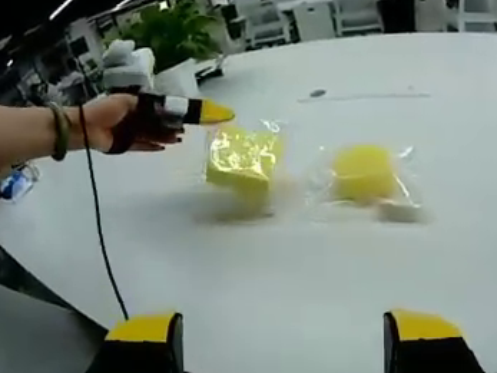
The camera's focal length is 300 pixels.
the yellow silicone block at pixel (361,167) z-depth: 36.1 centimetres
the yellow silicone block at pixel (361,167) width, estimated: 7.4 centimetres
